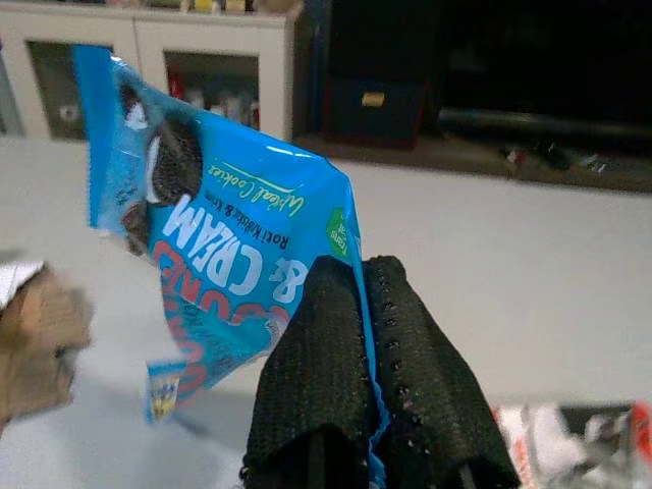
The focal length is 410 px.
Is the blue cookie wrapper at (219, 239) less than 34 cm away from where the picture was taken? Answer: Yes.
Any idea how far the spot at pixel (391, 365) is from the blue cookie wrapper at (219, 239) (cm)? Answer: 9.5
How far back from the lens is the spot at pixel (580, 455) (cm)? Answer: 17.3
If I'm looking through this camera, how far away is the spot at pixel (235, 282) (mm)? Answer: 143
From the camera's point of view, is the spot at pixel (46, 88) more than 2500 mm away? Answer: No.
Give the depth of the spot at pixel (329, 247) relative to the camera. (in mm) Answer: 112
